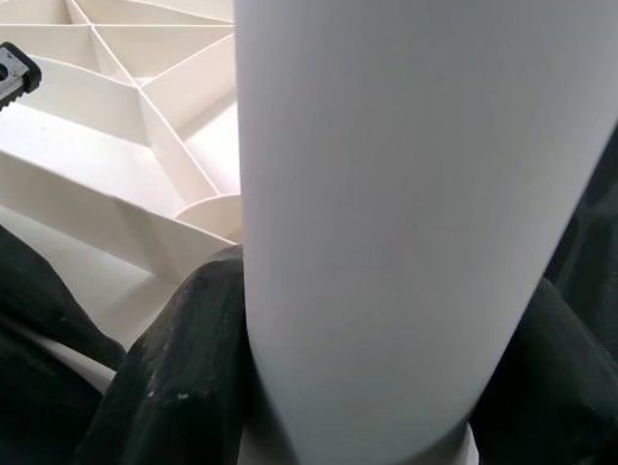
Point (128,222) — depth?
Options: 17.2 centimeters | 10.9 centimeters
17.2 centimeters
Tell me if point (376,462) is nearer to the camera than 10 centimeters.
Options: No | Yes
Yes
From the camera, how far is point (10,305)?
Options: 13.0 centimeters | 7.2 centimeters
13.0 centimeters
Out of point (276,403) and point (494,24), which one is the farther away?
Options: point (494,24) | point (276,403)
point (276,403)
